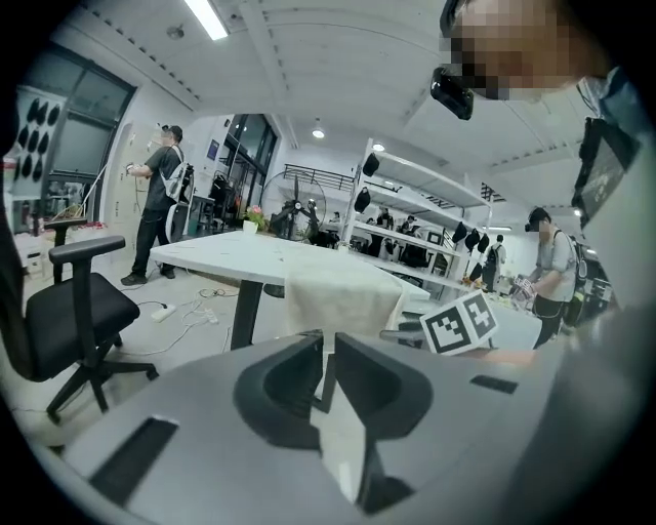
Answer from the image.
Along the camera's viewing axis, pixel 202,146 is 2.29 meters out.
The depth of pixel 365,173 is 1.50 meters.
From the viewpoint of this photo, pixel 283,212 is 1.59 meters away.
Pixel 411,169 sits 1.58 meters from the camera.
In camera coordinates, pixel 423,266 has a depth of 2.59 meters.
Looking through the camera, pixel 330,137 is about 5.93 meters away.
